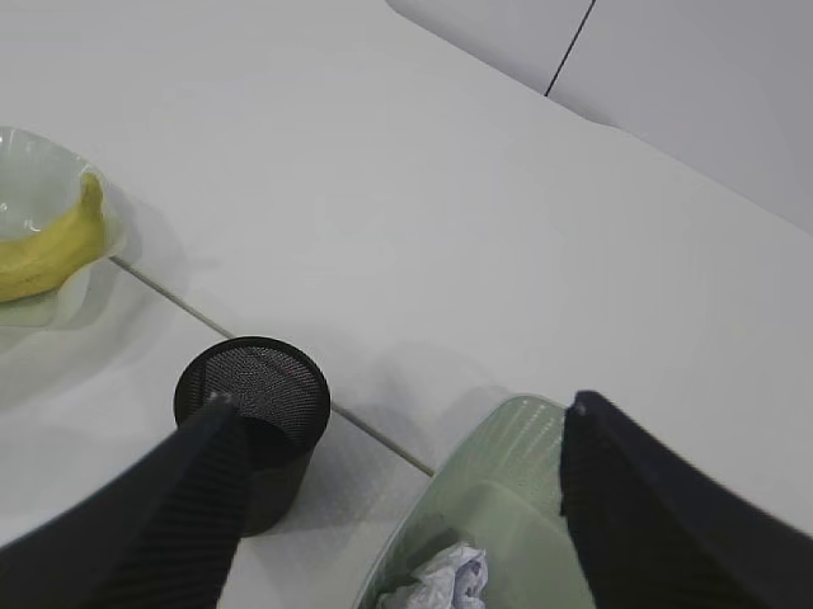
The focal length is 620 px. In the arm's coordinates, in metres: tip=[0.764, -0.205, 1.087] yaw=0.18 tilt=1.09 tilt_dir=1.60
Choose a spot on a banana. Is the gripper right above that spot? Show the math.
Banana: at (51, 248)
Going straight down, the gripper lands: below the image
Error right in the image: about -0.166 m
Error up in the image: about 0.235 m
Image right, in the arm's axes = (cos(yaw), sin(yaw)) = (cos(0.18), sin(0.18)) = (0.984, 0.179)
Image up, in the arm's axes = (-sin(yaw), cos(yaw)) = (-0.179, 0.984)
Move = error right * image right + error up * image up = -0.166 * (0.984, 0.179) + 0.235 * (-0.179, 0.984) = (-0.205, 0.202) m
New position = tip + move = (0.764, -0.205) + (-0.205, 0.202) = (0.559, -0.003) m
Distance to move = sqrt((-0.205)^2 + 0.202^2) = 0.288 m
Lined up (within 0.02 m)? 0.288 >= 0.02, so no
